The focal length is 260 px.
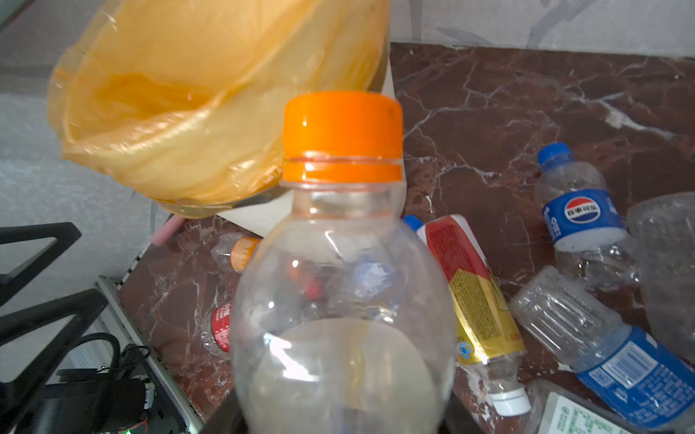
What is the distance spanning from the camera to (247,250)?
15.44 inches

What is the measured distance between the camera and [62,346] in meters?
0.156

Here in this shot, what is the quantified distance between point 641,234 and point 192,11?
1.665 ft

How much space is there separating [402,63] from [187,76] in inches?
14.87

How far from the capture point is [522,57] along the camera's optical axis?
431mm

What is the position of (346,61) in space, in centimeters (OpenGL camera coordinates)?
(-0.1, 8.4, -15.5)

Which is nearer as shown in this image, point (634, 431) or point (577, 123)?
point (634, 431)

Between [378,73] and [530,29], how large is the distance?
40.6 cm

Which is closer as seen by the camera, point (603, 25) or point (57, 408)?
point (57, 408)

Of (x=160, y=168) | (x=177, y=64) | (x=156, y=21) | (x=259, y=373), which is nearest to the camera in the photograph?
(x=259, y=373)

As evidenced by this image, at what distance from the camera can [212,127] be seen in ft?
0.435

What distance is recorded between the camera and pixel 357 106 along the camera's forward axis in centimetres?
6.5

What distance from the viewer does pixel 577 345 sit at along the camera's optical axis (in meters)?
0.238

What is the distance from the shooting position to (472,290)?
270 mm

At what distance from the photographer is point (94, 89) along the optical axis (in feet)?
0.725

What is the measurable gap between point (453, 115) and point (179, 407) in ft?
1.986

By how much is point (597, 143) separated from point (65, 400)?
726mm

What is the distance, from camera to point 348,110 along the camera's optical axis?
2.53 inches

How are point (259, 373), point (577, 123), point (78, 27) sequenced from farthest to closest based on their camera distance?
point (78, 27), point (577, 123), point (259, 373)

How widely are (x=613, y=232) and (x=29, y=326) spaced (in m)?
0.449

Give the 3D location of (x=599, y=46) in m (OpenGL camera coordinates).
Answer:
(0.361, 0.230, -0.399)

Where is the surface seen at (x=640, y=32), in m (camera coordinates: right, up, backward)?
(0.389, 0.230, -0.372)
